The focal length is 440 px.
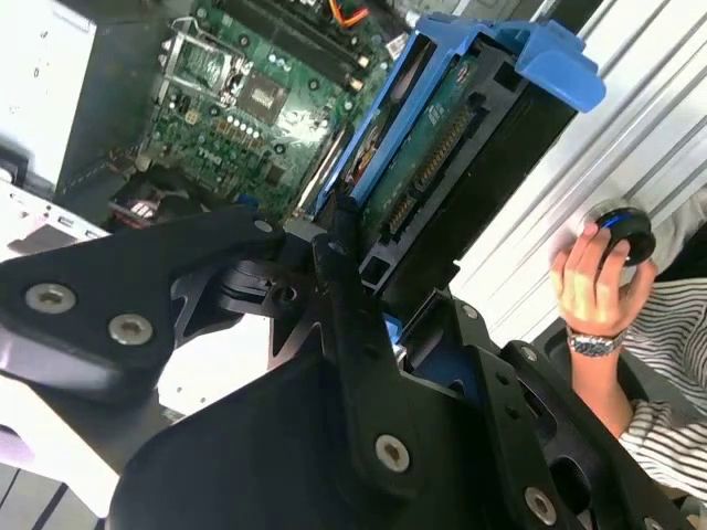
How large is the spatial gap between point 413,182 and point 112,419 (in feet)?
0.284

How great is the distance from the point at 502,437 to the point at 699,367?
0.780m

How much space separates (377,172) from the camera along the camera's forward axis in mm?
149

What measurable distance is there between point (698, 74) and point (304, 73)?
37.9 cm

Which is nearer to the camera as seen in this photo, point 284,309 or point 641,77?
point 284,309

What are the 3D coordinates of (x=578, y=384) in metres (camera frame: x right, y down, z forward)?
(0.325, 0.175, 0.623)

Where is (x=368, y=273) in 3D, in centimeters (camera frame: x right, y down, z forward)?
(0.5, 0.3, 12.9)

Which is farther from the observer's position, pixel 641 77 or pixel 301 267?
pixel 641 77

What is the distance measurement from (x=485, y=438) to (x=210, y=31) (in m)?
0.431

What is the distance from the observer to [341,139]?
1.258 feet

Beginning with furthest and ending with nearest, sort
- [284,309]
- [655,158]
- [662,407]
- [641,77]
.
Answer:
[662,407] > [655,158] > [641,77] > [284,309]

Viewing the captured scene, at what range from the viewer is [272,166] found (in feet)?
1.536

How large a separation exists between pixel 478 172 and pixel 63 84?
0.315 m

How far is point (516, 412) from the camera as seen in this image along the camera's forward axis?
0.085 m

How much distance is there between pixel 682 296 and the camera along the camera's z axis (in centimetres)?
71.3

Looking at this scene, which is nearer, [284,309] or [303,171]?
[284,309]

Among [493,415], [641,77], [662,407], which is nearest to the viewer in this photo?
[493,415]

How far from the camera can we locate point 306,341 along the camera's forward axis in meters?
0.096

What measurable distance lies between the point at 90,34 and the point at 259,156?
0.199 meters

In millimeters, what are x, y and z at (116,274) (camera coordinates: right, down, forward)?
(-40, 2, 75)

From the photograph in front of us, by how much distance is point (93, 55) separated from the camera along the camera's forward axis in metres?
0.294

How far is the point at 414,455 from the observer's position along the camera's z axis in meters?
0.064

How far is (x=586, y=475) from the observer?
90mm
